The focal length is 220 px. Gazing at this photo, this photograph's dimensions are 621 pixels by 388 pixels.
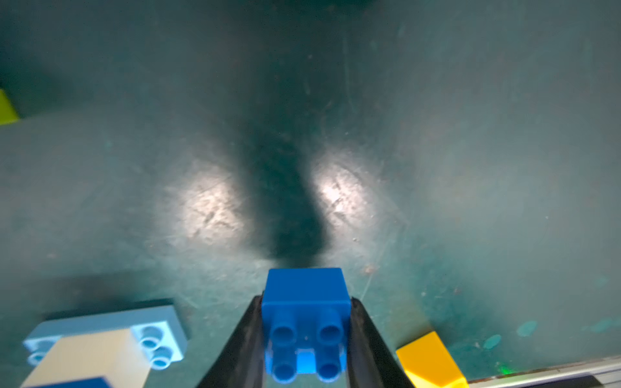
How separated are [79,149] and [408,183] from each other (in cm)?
12.9

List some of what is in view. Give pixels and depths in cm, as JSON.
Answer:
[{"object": "blue square lego brick", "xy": [304, 292], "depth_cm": 7.7}]

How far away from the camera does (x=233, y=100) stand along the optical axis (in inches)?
2.98

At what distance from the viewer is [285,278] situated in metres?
0.084

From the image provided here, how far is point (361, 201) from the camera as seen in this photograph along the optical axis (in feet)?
0.327

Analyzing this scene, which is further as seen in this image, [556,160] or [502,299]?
[502,299]

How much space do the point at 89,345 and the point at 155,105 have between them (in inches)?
4.19

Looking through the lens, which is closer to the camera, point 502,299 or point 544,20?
point 544,20

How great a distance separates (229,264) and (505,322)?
0.659ft

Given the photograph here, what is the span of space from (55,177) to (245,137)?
2.75 inches

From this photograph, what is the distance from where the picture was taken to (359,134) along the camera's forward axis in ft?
0.284

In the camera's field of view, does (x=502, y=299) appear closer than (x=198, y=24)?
No

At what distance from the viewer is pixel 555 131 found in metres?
0.098

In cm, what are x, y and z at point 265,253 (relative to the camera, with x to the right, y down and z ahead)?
(-2.0, 2.9, 10.5)

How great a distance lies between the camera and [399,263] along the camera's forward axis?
0.120 metres

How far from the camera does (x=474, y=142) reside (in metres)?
0.095

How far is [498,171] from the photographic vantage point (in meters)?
0.103

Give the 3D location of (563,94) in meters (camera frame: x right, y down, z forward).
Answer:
(0.108, -0.037, 0.091)
